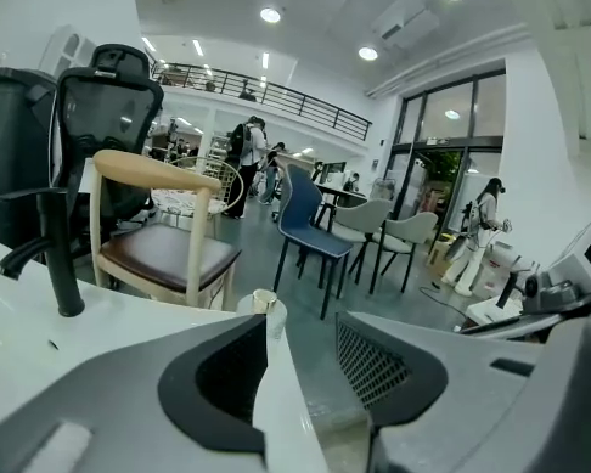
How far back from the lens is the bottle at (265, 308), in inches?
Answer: The camera is 8.8 inches from the bottle at (265, 308).
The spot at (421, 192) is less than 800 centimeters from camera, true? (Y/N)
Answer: Y
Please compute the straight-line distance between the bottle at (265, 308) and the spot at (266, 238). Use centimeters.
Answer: ~194.3 centimeters
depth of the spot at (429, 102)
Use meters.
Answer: The spot at (429, 102) sits about 3.743 meters away.
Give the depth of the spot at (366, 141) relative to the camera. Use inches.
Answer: The depth is 227.6 inches.
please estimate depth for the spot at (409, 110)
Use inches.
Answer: Maybe 177.3 inches.
